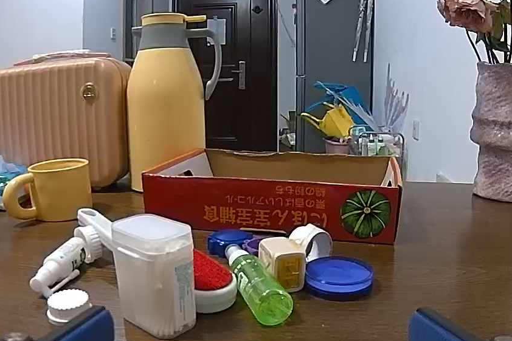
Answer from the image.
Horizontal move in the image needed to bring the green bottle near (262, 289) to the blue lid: right.
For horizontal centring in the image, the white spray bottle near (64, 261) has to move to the right.
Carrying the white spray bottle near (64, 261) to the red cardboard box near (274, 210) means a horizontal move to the right in the frame.
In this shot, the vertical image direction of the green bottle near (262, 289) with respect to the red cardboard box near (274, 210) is down.
